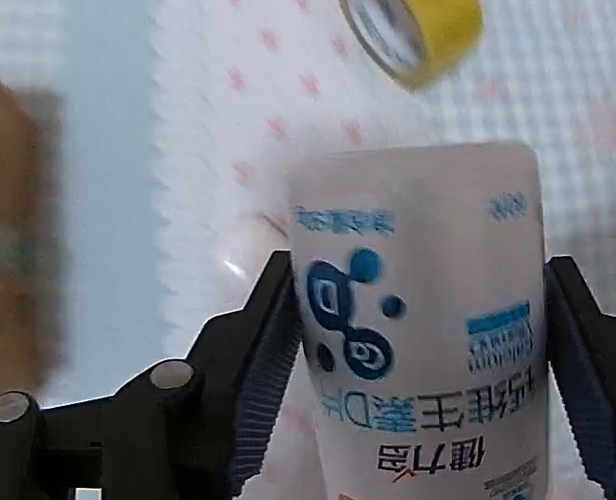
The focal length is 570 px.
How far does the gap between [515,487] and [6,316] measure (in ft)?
0.910

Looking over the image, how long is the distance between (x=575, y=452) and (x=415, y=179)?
1.109ft

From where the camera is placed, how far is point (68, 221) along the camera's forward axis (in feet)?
1.072

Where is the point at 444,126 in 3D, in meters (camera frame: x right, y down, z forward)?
(0.089, -0.081, 0.364)

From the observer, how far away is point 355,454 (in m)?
0.104

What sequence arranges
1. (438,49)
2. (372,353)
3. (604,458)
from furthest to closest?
(438,49), (372,353), (604,458)

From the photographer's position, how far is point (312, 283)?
0.099m

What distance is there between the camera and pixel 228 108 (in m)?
0.346

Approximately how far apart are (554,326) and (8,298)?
287 millimetres

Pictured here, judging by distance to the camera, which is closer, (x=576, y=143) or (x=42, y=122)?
(x=42, y=122)

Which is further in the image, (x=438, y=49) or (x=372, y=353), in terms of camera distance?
(x=438, y=49)

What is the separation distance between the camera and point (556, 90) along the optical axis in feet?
1.237

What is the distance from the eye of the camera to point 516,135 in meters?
0.370

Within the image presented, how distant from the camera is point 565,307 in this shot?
93mm

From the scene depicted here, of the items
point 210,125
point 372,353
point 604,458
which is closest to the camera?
point 604,458

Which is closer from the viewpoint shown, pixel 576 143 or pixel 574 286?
pixel 574 286

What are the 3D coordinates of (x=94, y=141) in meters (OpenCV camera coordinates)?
(-0.133, -0.060, 0.333)

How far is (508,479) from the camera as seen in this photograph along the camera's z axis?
9.7 cm

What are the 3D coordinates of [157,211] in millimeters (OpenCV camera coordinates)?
(-90, -20, 335)

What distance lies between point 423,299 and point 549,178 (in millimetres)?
322

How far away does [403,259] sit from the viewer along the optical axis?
0.288ft

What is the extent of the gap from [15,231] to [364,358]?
0.918ft

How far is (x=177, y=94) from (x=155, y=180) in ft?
0.181
